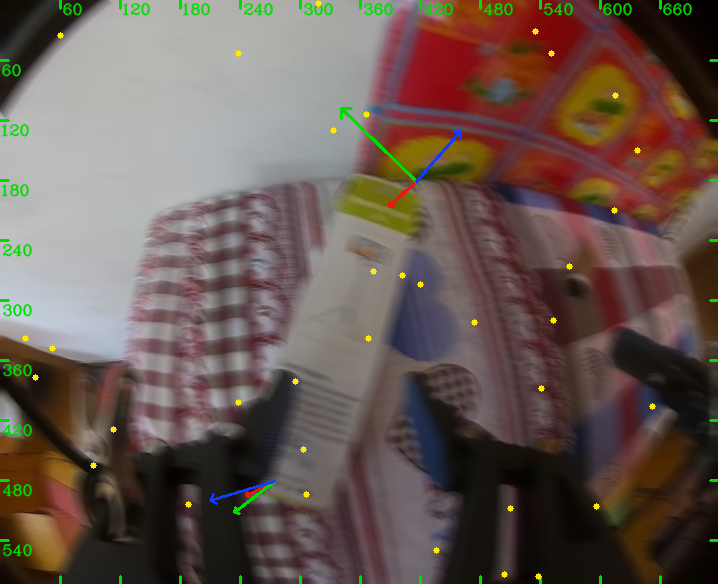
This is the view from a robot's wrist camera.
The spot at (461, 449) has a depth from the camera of 69 millimetres.
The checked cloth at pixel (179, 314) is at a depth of 175 millimetres.
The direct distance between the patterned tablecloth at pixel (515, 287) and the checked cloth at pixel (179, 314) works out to 274 millimetres.
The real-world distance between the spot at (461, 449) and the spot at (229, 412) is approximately 144 millimetres.
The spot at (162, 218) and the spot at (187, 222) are 36 millimetres apart.
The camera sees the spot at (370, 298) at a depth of 151 millimetres.
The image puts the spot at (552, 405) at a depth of 177 millimetres.
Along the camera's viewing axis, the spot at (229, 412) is 158 millimetres out.
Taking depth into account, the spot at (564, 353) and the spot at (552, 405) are 52 millimetres apart.
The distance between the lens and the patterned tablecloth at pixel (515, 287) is 208 millimetres.
